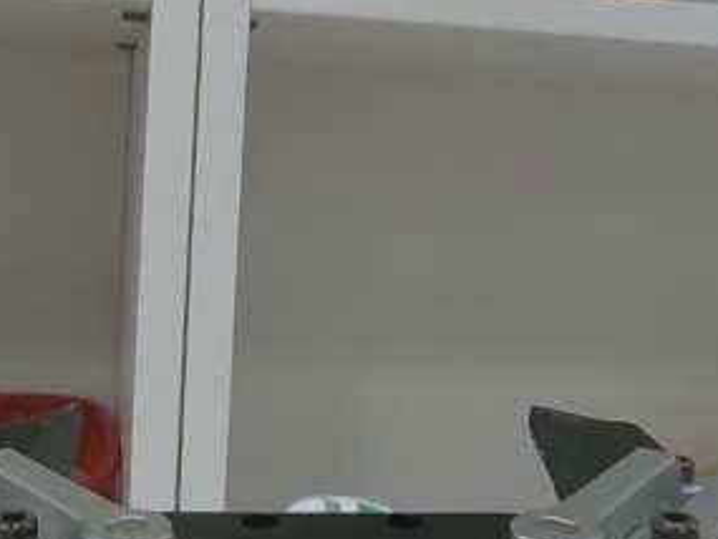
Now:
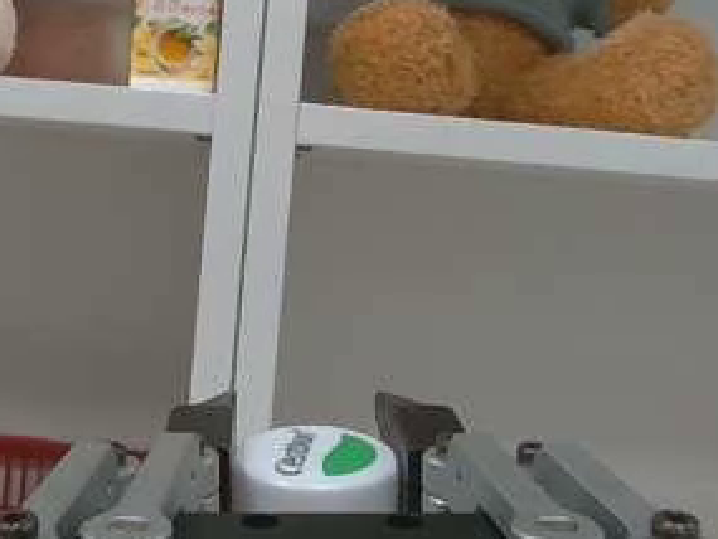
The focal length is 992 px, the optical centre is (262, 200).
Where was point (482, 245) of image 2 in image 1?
[410, 150]
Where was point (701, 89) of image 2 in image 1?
out of view
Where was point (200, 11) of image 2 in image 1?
out of view
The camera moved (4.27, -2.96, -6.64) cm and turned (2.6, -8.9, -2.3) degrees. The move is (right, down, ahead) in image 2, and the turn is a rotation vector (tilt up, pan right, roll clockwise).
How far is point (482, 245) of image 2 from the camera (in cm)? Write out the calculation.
In image 1: (410, 150)
Lens distortion: small
Without the rotation = (410, 150) rotated by (-2.6, 8.9, 2.3) degrees = (573, 203)
Shift in x = 573 - 482 = 91 px
Pixels from centre = 573 - 262 = 311 px
Depth = (focal length · move right - pixels from centre · move ahead) / shift = (992 · 4.27 - 311 · (-6.64)) / 91 = (4235.84 - (-2065.04)) / 91 = 6300.88 / 91 = 69.2 cm
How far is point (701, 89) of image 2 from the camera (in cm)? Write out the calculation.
In image 1: out of view, so can't triangulate
Depth ≈ 48.4 cm
